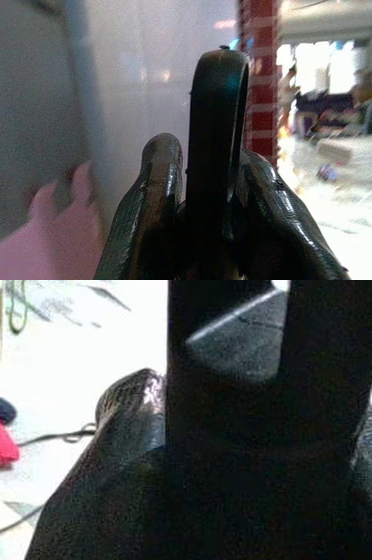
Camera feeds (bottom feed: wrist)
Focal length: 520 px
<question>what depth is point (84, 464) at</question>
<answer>6.7 centimeters</answer>
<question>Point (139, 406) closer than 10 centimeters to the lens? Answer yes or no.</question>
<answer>yes</answer>
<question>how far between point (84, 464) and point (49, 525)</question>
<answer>0.9 centimeters</answer>
